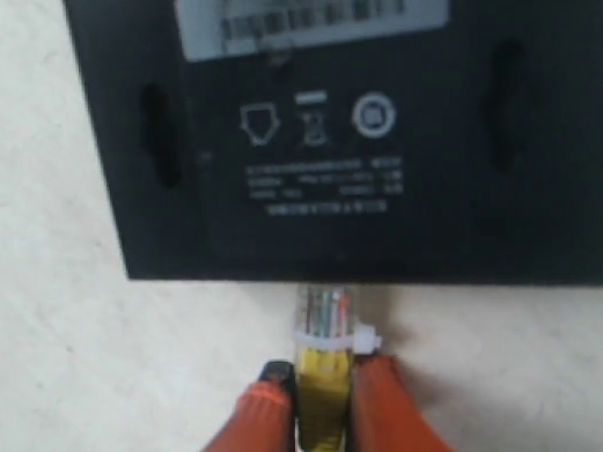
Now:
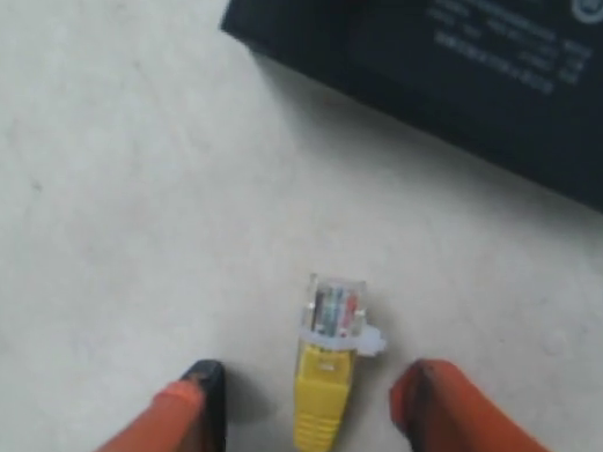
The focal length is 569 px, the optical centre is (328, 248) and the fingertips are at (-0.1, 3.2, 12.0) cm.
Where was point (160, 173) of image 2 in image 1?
[144, 321]
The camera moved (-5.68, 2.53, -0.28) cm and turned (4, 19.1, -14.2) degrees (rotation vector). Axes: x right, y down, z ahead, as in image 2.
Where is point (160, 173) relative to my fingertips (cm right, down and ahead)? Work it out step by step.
Same point in image 1: (144, 321)
Lens distortion: small
Corrected for the turn = (144, 321) rotated by (-4, -19.1, 14.2) degrees = (-124, 296)
Shift in x = -124 - 160 = -284 px
Pixels from centre = -124 - 328 = -452 px
Depth = (focal length * move right - pixels from centre * move ahead) / shift = (569 * (-5.68) - (-452) * (-0.28)) / (-284) = (-3231.92 - 126.56) / (-284) = -3358.48 / (-284) = 11.8 cm
Right of the camera = (x - centre x) * depth / focal length = (160 - 328) * 11.8 / 569 = -3.5 cm
Down from the camera = (y - centre y) * depth / focal length = (173 - 248) * 11.8 / 569 = -1.6 cm
From the fingertips = (right, down, depth) - fingertips = (-3.5, -1.6, 11.8) - (-0.1, 3.2, 12.0) = (-3.4, -4.8, -0.2) cm
Would closing now pinch that exact spot? no
